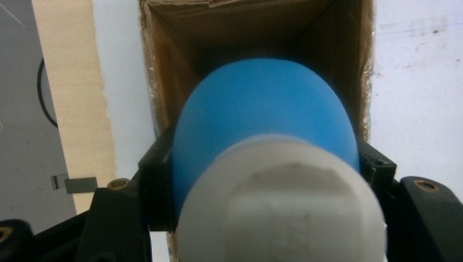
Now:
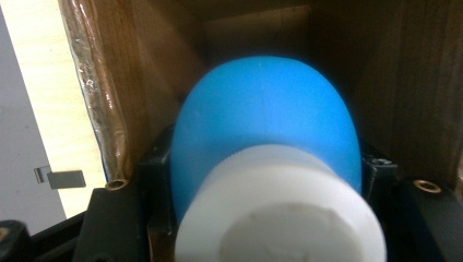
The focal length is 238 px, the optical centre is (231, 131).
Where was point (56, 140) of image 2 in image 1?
[75, 150]
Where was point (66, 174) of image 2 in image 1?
[81, 180]
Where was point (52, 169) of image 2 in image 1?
[69, 176]
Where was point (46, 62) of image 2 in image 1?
[73, 84]
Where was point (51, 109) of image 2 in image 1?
[74, 123]
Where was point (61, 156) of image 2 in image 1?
[78, 164]
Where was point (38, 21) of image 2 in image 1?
[70, 51]
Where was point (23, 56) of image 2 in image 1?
[54, 79]
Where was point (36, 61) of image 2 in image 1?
[65, 83]
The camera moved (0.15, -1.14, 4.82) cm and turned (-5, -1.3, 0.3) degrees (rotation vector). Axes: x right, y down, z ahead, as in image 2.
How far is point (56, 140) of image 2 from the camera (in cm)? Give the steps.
Match in image 1: (75, 150)
Lens distortion: small
Without the rotation = (75, 150) rotated by (5, 1.3, -0.3) degrees = (83, 130)
Parallax in x = 83 - 56 = 27 px
Pixels from centre = 83 - 231 = -148 px
Depth = (focal length · move right - pixels from centre · move ahead) / parallax = (238 · 0.15 - (-148) · 4.82) / 27 = (35.7 - (-713.36)) / 27 = 749.06 / 27 = 27.7 cm
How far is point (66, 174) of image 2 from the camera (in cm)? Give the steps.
Match in image 1: (81, 180)
Lens distortion: small
Without the rotation = (81, 180) rotated by (5, 1.3, -0.3) degrees = (91, 159)
Parallax in x = 91 - 66 = 25 px
Pixels from centre = 91 - 231 = -140 px
Depth = (focal length · move right - pixels from centre · move ahead) / parallax = (238 · 0.15 - (-140) · 4.82) / 25 = (35.7 - (-674.8)) / 25 = 710.5 / 25 = 28.4 cm
